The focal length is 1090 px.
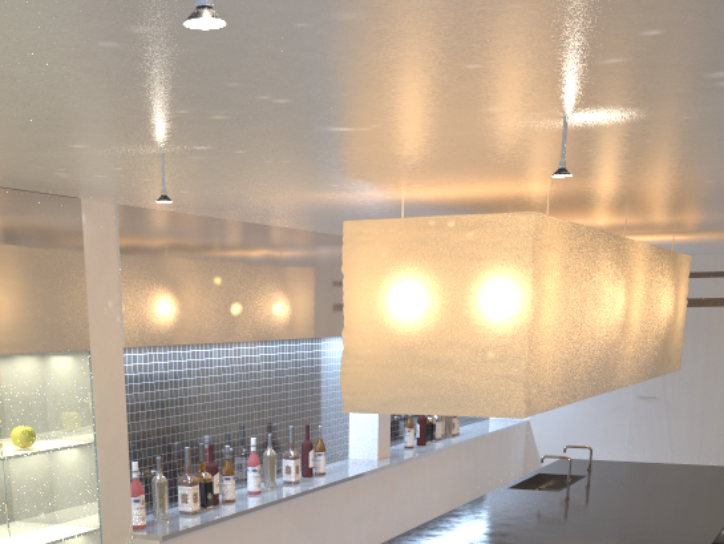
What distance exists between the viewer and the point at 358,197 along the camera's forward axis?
2822 mm

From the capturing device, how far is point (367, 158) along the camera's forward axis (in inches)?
84.7

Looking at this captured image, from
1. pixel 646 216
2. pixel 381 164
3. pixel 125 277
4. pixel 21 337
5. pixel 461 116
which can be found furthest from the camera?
pixel 646 216

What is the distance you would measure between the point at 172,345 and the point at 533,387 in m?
1.20

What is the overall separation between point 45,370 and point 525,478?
225 centimetres

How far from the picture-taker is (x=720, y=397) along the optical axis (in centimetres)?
578

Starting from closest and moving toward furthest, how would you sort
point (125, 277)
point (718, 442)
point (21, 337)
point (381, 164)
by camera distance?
point (381, 164)
point (21, 337)
point (125, 277)
point (718, 442)

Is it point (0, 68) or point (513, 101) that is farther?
point (513, 101)

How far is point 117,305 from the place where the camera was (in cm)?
285

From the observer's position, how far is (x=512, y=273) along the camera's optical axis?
2515mm

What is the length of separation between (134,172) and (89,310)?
22.9 inches

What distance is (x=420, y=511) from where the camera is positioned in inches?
183

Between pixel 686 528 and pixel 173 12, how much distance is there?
2540 mm

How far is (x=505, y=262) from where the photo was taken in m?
2.52

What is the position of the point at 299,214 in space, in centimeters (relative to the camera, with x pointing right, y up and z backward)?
(-17, 14, -326)

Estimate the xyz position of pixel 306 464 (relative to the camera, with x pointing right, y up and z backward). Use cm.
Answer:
(-19, -64, -392)

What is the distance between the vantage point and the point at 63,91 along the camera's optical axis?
1483mm

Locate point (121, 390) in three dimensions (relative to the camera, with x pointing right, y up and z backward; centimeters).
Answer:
(-61, -28, -284)

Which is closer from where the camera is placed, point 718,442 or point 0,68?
point 0,68

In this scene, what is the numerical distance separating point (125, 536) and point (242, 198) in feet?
2.86

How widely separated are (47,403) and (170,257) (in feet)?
2.15

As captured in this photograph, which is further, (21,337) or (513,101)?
(21,337)

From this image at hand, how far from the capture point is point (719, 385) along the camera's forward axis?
5.78 m
